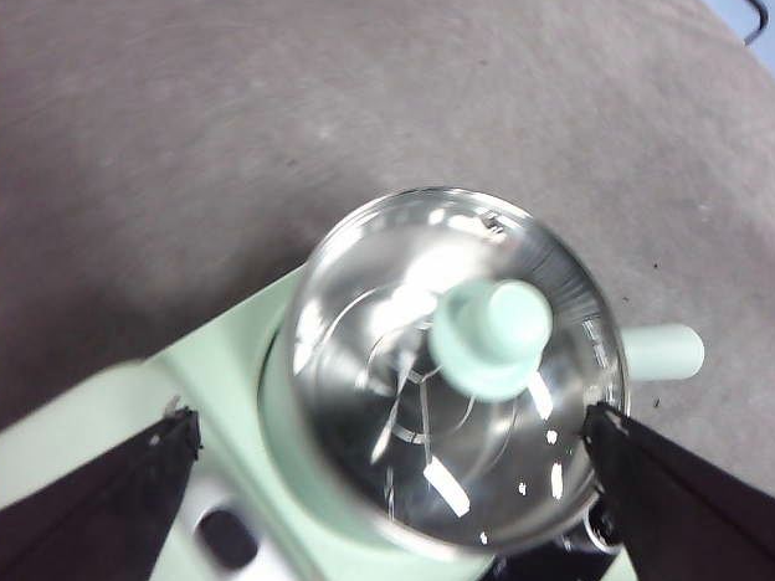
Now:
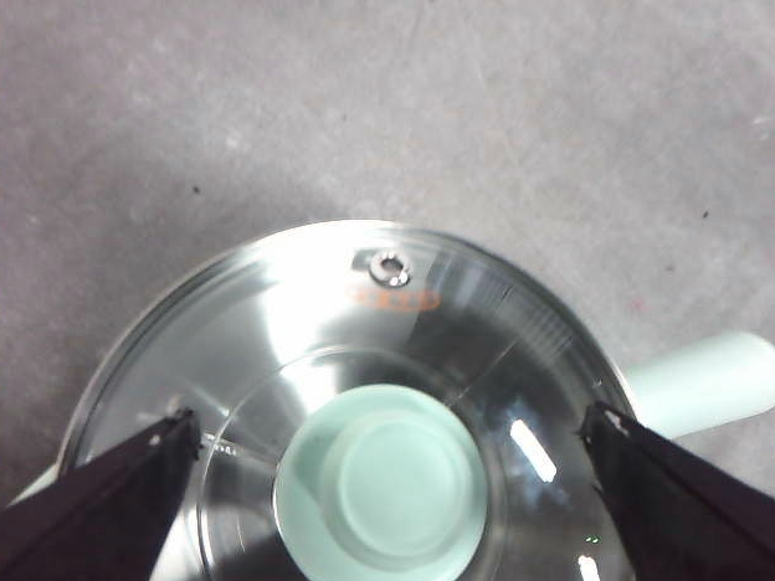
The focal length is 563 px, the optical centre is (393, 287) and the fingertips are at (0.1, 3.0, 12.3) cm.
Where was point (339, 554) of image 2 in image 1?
[464, 357]
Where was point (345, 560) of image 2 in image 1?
[468, 361]
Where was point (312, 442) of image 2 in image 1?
[454, 302]
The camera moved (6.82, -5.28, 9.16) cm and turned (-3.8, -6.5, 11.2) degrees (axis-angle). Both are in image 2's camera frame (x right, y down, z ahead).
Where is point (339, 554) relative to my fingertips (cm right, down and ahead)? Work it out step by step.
In image 1: (464, 357)
Lens distortion: small
Corrected for the turn = (464, 357) rotated by (3.8, 6.5, -11.2) degrees = (538, 299)
Parallax in y = 299 − 554 = -255 px
Pixels from centre = 299 − 287 = 12 px
Depth = (focal length × move down − pixels from centre × move ahead) ÷ parallax = (563 × (-5.28) − 12 × 9.16) ÷ (-255) = (-2972.64 − 109.92) ÷ (-255) = -3082.56 ÷ (-255) = 12.1 cm
Right of the camera = (x − centre x) × depth ÷ focal length = (339 − 393) × 12.1 ÷ 563 = -1.2 cm
Down from the camera = (y − centre y) × depth ÷ focal length = (554 − 287) × 12.1 ÷ 563 = 5.7 cm
From the fingertips = (right, down, depth) − fingertips = (-1.2, 5.7, 12.1) − (0.1, 3.0, 12.3) = (-1.3, 2.7, -0.2) cm
Between the fingers? no
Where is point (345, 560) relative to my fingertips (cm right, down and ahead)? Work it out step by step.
In image 1: (468, 361)
Lens distortion: small
Corrected for the turn = (468, 361) rotated by (3.8, 6.5, -11.2) degrees = (543, 302)
Parallax in y = 302 − 560 = -258 px
Pixels from centre = 302 − 287 = 15 px
Depth = (focal length × move down − pixels from centre × move ahead) ÷ parallax = (563 × (-5.28) − 15 × 9.16) ÷ (-258) = (-2972.64 − 137.4) ÷ (-258) = -3110.04 ÷ (-258) = 12.1 cm
Right of the camera = (x − centre x) × depth ÷ focal length = (345 − 393) × 12.1 ÷ 563 = -1.0 cm
Down from the camera = (y − centre y) × depth ÷ focal length = (560 − 287) × 12.1 ÷ 563 = 5.9 cm
From the fingertips = (right, down, depth) − fingertips = (-1.0, 5.9, 12.1) − (0.1, 3.0, 12.3) = (-1.1, 2.9, -0.2) cm
Between the fingers? no
